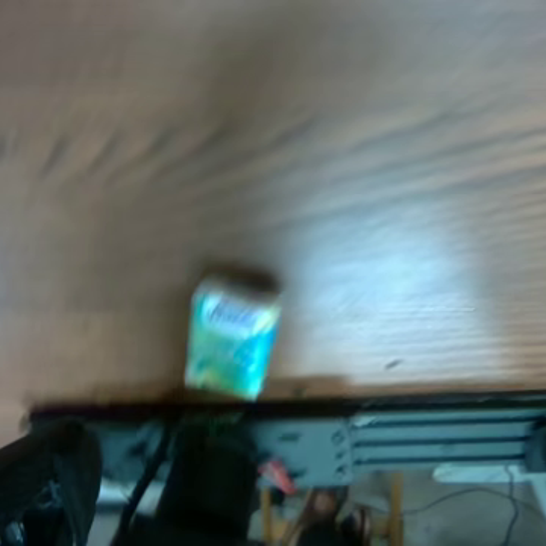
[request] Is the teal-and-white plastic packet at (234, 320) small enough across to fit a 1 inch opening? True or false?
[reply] False
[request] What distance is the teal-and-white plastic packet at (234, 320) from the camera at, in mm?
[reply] Estimated at 304 millimetres.
